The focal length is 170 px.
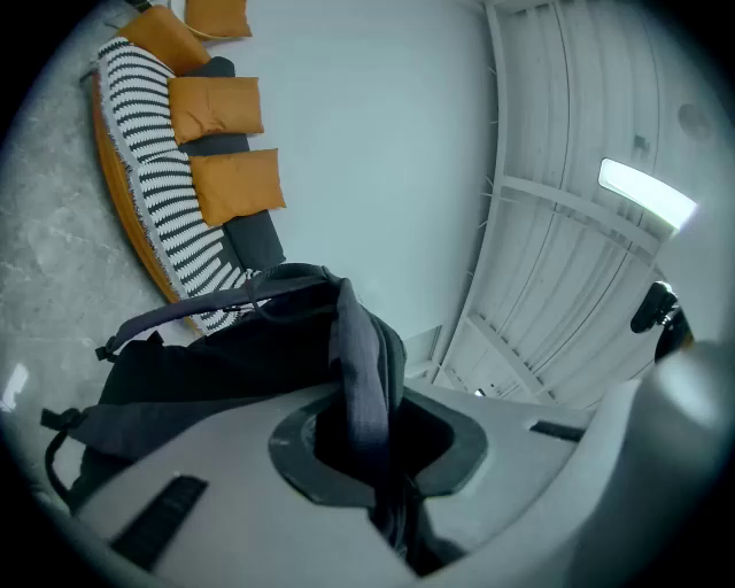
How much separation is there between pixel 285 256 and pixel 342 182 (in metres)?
0.741

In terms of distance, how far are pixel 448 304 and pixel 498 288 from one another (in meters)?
0.770

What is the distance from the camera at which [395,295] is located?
2.029m

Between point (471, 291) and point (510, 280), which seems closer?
point (510, 280)

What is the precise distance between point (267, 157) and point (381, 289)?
1562 mm

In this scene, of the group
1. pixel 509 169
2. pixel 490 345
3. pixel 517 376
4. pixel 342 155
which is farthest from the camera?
pixel 490 345

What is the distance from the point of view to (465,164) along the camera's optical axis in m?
1.326

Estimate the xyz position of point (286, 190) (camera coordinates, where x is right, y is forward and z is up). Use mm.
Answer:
(-590, 1060, 739)

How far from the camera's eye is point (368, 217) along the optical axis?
1.390 meters

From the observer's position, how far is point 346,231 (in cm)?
140.2

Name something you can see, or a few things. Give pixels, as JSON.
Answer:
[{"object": "dark strap", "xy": [358, 361]}]

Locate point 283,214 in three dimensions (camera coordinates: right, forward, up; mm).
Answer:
(-644, 1150, 594)

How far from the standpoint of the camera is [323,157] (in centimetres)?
100.8

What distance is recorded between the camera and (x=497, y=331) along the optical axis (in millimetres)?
2168

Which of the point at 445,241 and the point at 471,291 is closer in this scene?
the point at 445,241

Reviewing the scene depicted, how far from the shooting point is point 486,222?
1802 mm

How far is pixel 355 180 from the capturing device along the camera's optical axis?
3.867 ft

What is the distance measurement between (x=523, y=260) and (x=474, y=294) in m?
0.814
